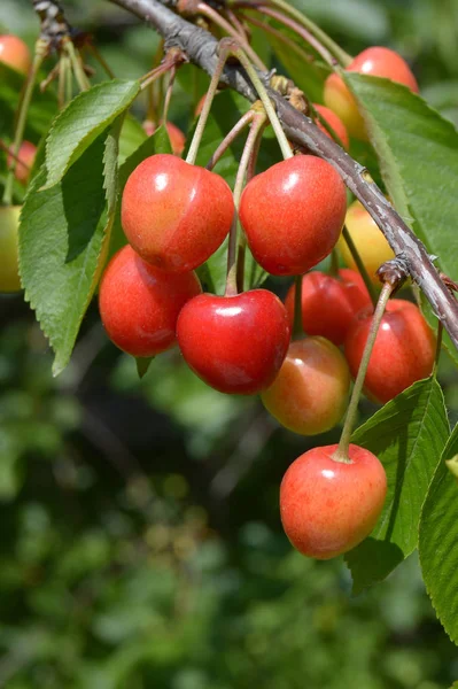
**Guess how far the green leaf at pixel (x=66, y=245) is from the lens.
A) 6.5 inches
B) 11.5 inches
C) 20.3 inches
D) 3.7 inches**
B

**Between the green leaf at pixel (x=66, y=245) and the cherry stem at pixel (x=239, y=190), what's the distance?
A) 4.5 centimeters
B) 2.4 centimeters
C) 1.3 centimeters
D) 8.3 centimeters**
A

